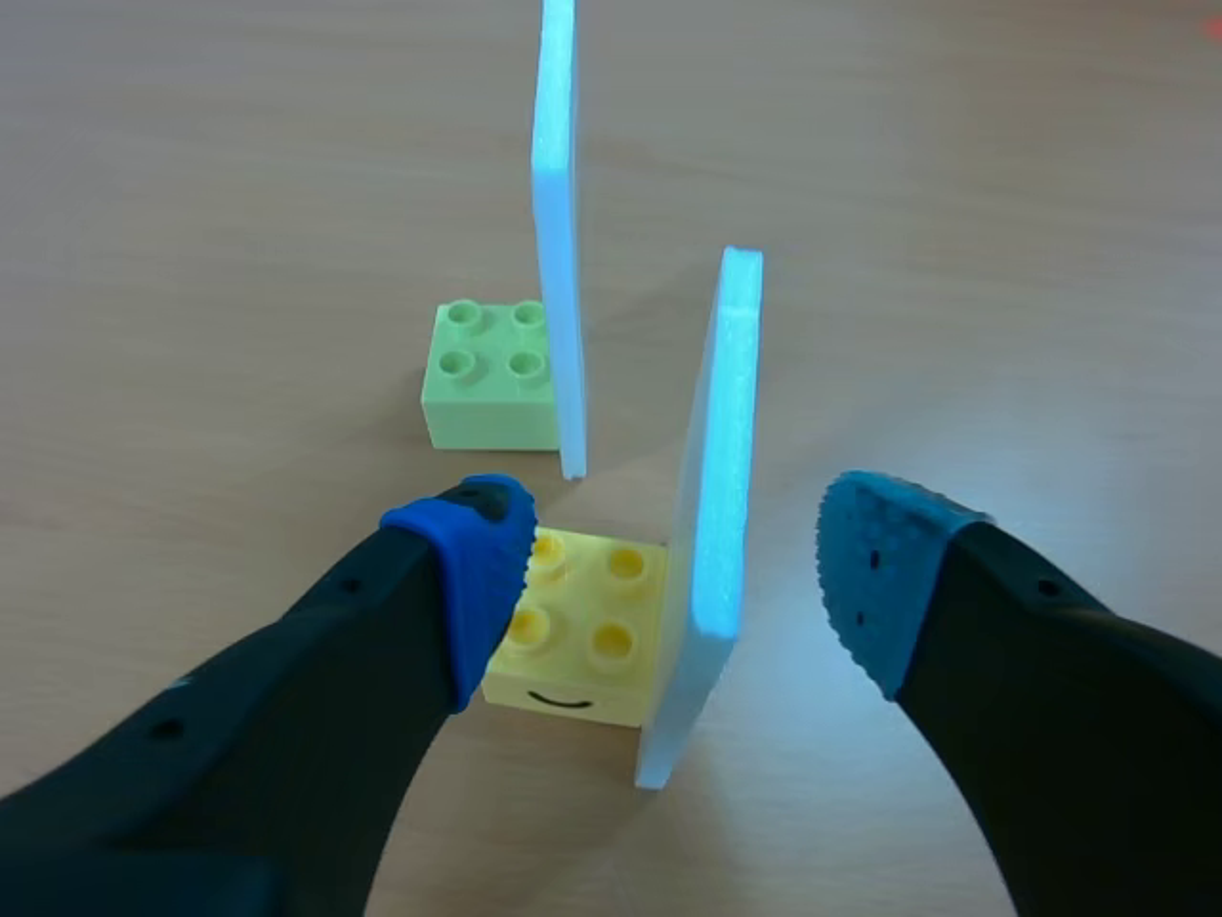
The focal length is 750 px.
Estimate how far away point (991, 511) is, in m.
0.187
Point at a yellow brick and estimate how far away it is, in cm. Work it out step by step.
Position in the image: (579, 650)
Opposite edges: (562, 715), (591, 536)
Size in the image = √((591 − 562)² + (715 − 536)²) = 181 px
Actual size ≈ 3.5 cm
Depth = focal length × actual size ÷ size in the image = 750 × 3.5 ÷ 181 = 14.5 cm
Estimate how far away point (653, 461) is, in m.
0.187
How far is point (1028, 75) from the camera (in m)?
0.315
